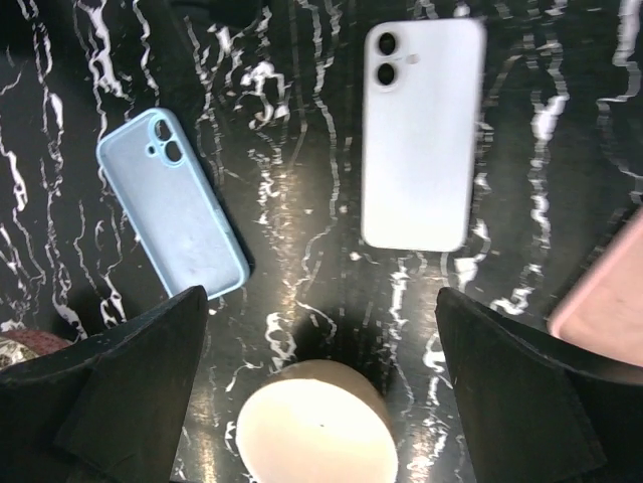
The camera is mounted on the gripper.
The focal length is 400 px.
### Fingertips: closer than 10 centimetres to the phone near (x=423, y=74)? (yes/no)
No

